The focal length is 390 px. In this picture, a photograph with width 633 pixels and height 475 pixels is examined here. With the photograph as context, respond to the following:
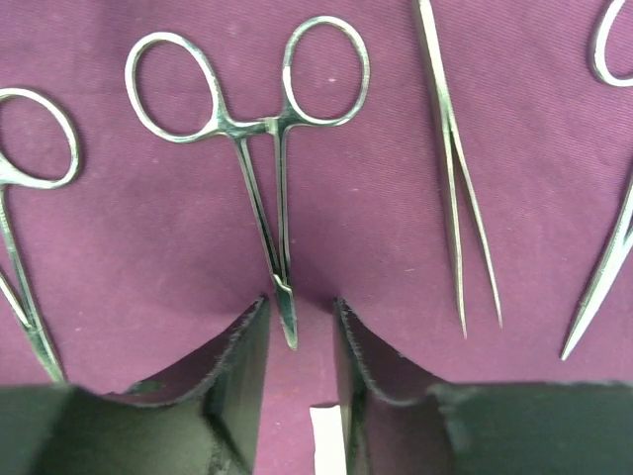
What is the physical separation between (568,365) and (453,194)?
12.5 centimetres

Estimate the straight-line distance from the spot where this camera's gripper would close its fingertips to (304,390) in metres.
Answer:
0.054

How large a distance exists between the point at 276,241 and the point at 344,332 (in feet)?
0.139

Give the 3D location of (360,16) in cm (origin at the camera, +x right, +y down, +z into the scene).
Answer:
(1.0, -5.8, 9.9)

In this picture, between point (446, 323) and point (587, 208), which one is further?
point (446, 323)

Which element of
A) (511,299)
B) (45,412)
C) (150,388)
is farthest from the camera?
(511,299)

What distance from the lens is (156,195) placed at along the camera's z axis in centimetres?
11.9

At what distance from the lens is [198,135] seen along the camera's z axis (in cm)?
11.0

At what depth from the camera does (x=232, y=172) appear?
118mm

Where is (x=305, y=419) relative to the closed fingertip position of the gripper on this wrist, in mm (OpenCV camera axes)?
(-1, 64, 42)

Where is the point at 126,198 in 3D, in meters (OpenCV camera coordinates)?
(-0.061, -0.013, 0.119)

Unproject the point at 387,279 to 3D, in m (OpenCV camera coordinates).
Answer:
(0.024, 0.015, 0.147)

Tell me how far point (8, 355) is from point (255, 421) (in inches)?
4.31

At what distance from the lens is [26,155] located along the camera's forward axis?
0.109 meters

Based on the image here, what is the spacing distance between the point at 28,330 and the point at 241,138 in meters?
0.109

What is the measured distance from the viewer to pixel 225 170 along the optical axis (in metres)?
0.117

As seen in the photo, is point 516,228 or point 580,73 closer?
point 580,73

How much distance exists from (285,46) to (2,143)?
0.274 feet

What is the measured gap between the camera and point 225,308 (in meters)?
0.147

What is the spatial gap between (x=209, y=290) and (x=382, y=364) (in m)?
0.079

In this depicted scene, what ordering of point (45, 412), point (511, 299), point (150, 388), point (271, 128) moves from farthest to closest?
1. point (511, 299)
2. point (271, 128)
3. point (150, 388)
4. point (45, 412)

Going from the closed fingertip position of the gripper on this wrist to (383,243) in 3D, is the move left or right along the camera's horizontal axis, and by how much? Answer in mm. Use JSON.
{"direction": "right", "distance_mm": 30}

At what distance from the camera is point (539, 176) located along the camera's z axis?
0.425 ft

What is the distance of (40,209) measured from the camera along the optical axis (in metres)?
0.118

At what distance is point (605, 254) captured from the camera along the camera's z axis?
0.151 m

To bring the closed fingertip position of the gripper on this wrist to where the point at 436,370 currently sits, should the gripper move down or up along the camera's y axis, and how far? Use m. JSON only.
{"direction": "down", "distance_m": 0.037}

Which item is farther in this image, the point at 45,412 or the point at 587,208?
the point at 587,208
